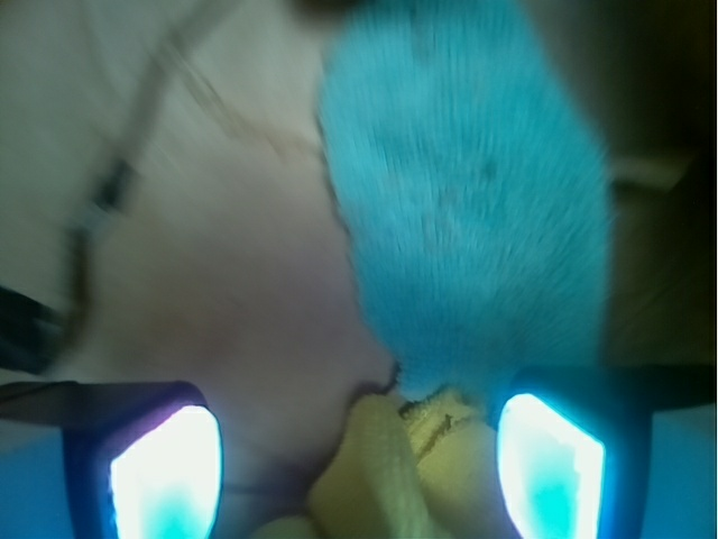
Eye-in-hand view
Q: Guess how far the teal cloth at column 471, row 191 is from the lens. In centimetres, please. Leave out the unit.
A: 9.8
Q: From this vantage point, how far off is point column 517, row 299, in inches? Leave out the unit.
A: 4.0
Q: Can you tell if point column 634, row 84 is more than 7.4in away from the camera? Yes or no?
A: no
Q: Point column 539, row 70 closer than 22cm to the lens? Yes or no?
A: yes
